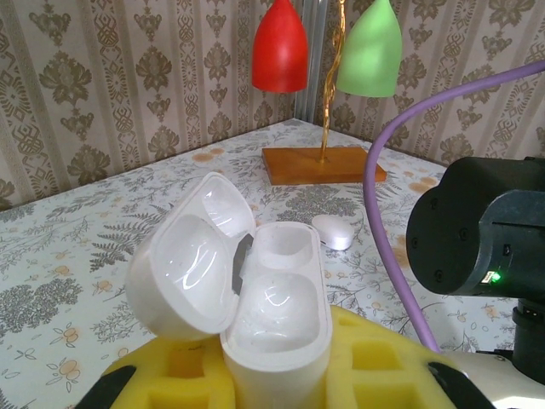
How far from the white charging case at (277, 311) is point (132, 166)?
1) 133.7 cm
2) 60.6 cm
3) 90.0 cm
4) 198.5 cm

2

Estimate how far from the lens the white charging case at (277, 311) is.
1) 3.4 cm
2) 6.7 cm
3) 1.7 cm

2

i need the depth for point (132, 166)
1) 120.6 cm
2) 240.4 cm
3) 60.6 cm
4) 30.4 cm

3

